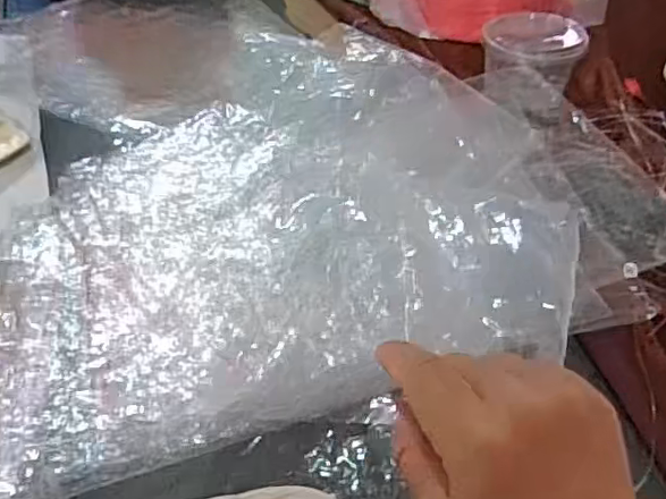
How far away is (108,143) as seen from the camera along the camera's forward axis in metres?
0.697

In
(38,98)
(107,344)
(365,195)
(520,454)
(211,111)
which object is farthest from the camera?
(38,98)

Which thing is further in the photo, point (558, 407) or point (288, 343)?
point (288, 343)

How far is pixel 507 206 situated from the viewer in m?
0.554

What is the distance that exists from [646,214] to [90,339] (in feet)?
1.610

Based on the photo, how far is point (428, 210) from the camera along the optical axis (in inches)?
22.19

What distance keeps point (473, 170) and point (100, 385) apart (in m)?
0.372

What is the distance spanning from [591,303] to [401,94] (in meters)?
0.304

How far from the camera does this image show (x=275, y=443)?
428mm

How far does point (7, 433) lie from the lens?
0.424m

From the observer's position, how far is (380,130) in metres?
0.652

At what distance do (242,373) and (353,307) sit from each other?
101 millimetres

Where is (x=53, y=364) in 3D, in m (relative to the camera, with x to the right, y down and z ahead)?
(-0.203, 0.085, 0.465)

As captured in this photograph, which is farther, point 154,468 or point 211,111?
point 211,111

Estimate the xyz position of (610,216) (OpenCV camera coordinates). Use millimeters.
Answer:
(258, -30, 585)

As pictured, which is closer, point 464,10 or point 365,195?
point 365,195

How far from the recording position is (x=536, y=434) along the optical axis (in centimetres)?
21.9

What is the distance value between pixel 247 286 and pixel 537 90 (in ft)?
1.311

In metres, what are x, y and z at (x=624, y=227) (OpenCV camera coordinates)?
(0.271, -0.020, 0.584)

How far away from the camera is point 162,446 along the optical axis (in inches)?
16.78

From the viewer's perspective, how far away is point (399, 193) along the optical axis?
58.7 centimetres

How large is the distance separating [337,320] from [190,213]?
185 mm

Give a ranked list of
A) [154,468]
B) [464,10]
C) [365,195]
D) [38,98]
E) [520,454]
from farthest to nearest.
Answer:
[464,10] → [38,98] → [365,195] → [154,468] → [520,454]
